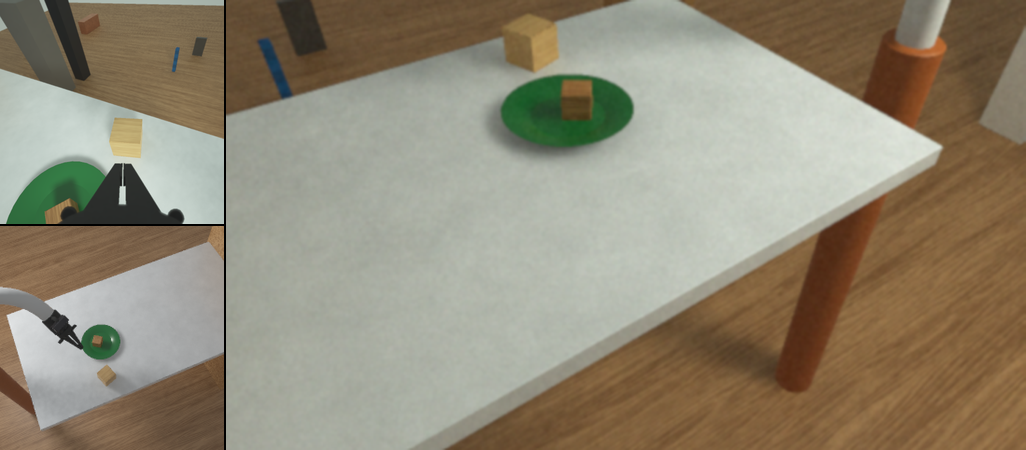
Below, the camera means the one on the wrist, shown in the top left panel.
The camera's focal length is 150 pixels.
The camera sees the plate at (56,191) at a depth of 26.9 centimeters.
The cube at (57,210) lies at a distance from pixel (117,72) of about 193.2 centimeters.
Checking the cube at (57,210) against pixel (70,15), the one with less depth is the cube at (57,210).
The distance between the lens and the block at (126,137) is 26.1 centimeters.
The distance separating the plate at (56,191) and the block at (126,137) is roughly 15.3 centimeters.
